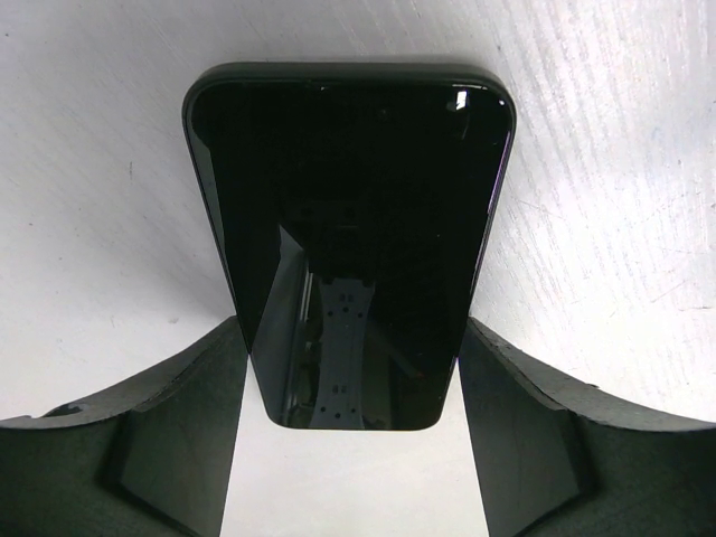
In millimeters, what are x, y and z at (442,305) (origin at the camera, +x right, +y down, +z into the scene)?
(24, 9, 128)

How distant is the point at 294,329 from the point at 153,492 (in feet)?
0.209

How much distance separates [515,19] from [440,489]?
0.772 feet

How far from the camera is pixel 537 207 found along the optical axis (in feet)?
0.379

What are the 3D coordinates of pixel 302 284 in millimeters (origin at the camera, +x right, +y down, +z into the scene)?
(-16, 3, 122)

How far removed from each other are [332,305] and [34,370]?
0.441ft

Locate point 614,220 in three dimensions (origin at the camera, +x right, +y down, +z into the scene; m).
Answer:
(0.069, -0.015, 0.118)

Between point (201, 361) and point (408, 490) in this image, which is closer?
point (201, 361)

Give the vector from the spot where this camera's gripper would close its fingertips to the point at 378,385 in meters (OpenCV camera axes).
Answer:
(0.008, 0.022, 0.006)

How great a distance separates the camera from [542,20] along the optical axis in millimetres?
86

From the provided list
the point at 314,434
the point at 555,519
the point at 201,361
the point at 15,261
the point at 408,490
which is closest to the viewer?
the point at 555,519

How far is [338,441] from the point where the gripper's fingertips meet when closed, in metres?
0.086

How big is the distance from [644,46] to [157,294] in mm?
145

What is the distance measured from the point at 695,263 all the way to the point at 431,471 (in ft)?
0.526

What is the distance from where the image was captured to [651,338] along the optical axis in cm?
15.2

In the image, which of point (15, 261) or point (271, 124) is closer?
point (271, 124)

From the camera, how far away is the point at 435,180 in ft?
0.326

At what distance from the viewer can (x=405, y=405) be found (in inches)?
6.45

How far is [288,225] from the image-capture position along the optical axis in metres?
0.108

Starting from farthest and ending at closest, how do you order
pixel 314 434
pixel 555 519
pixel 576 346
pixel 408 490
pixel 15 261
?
pixel 408 490 → pixel 314 434 → pixel 576 346 → pixel 15 261 → pixel 555 519

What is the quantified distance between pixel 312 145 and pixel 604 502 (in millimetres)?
82

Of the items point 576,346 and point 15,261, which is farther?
point 576,346

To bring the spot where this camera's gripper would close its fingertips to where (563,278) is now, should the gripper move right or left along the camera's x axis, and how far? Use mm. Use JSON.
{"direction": "right", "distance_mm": 63}

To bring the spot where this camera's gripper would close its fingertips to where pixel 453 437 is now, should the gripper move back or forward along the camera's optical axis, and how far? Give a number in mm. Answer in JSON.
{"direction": "forward", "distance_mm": 55}

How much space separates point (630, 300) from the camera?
5.47 inches

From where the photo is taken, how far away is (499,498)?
0.342 feet

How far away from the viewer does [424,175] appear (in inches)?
3.87
